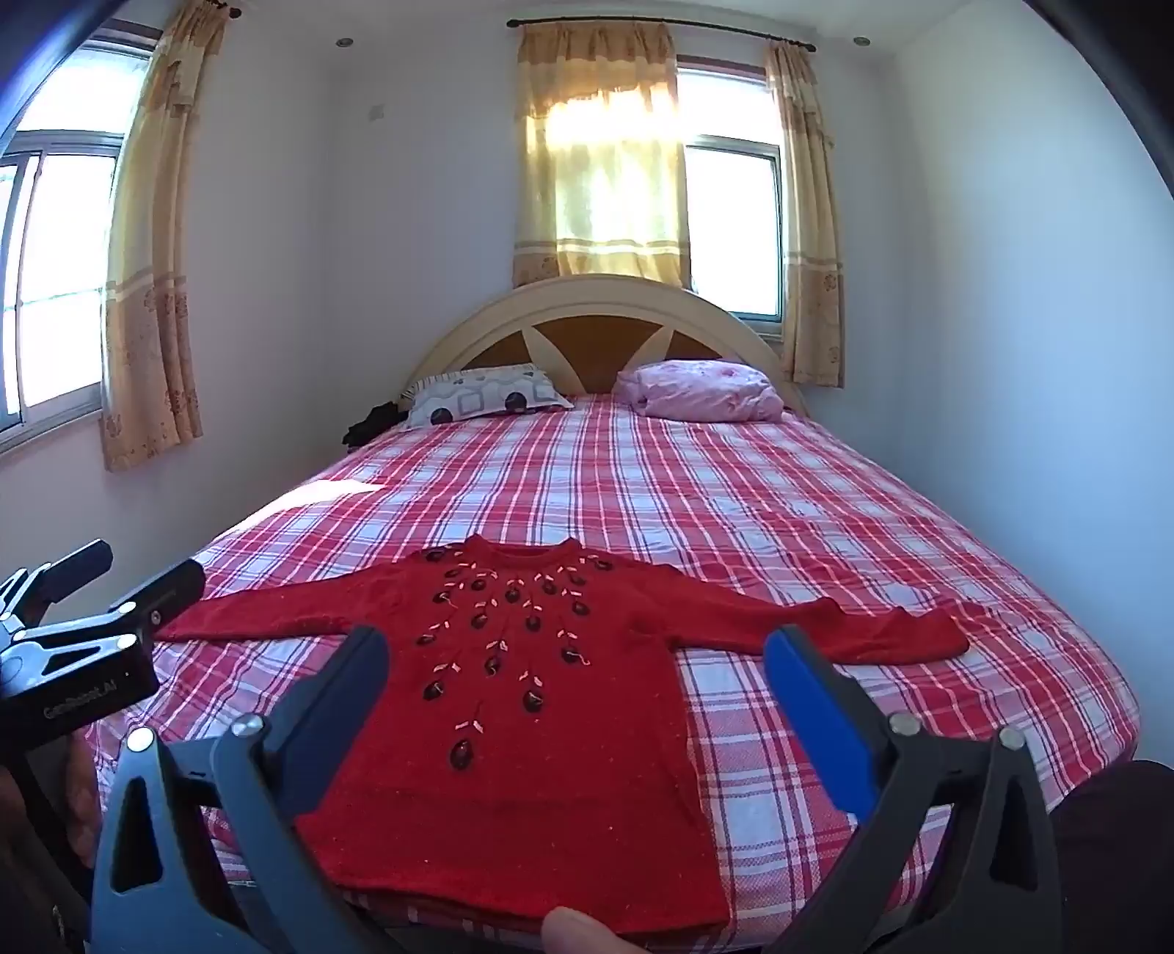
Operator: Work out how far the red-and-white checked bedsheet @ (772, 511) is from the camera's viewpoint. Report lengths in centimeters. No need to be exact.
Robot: 78 centimeters
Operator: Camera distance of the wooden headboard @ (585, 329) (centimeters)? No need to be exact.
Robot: 186 centimeters
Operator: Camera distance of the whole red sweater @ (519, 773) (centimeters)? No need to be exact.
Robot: 31 centimeters
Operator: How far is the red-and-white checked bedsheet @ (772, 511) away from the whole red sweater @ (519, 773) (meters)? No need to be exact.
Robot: 0.65 meters
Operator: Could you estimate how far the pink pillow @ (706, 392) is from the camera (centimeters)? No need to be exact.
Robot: 149 centimeters
